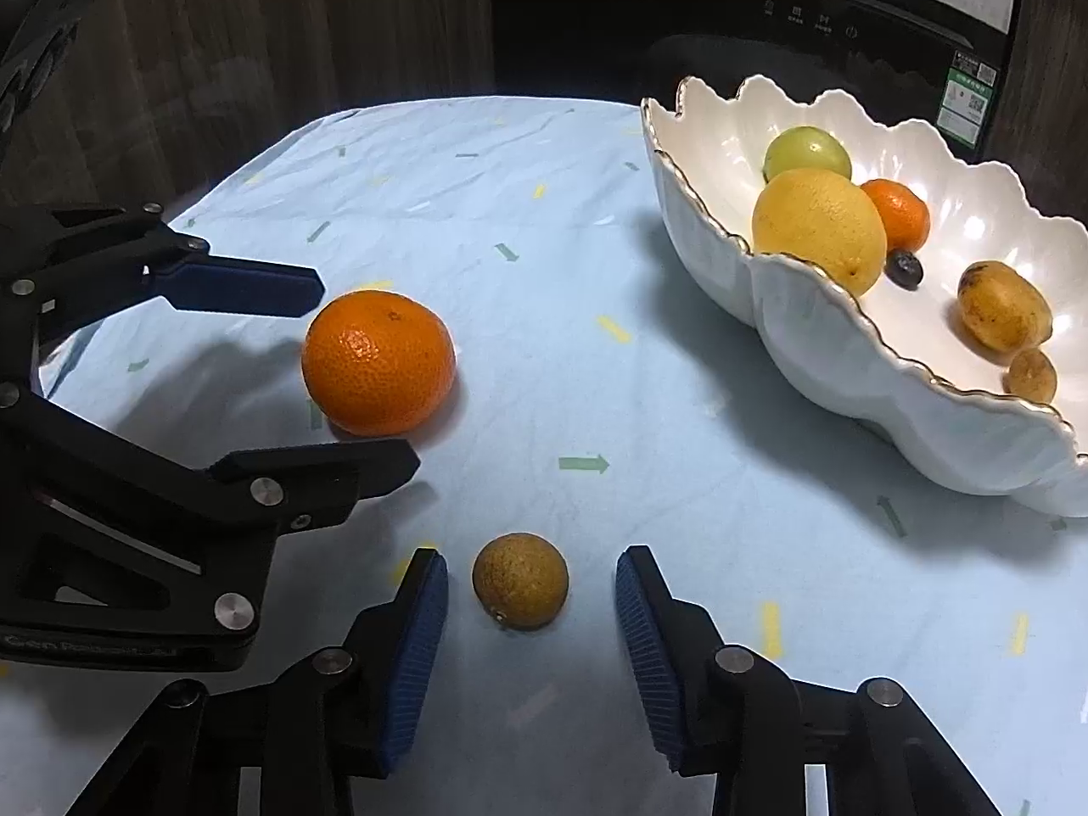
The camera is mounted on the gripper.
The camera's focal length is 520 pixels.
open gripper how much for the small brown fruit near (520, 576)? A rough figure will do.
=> About 2 cm across.
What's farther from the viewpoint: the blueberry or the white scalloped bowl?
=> The blueberry is further away.
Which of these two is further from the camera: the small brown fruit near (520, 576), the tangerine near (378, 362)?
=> It would be the tangerine.
